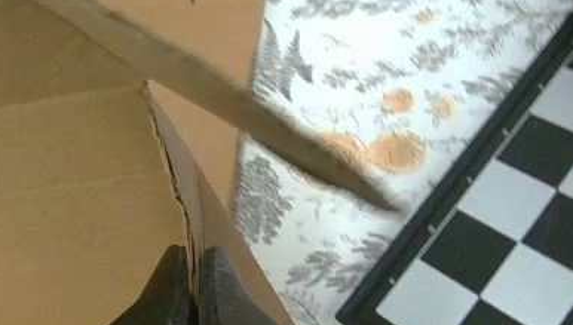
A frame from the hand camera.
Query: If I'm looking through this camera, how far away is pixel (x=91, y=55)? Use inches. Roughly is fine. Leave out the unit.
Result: 5
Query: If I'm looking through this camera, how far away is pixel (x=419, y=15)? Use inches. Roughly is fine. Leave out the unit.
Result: 18
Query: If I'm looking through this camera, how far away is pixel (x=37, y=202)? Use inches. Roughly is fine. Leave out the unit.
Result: 7
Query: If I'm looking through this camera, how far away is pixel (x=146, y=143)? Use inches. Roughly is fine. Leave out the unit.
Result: 6
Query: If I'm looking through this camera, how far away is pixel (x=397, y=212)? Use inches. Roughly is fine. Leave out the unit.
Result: 14
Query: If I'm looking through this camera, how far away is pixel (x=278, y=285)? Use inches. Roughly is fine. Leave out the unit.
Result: 15
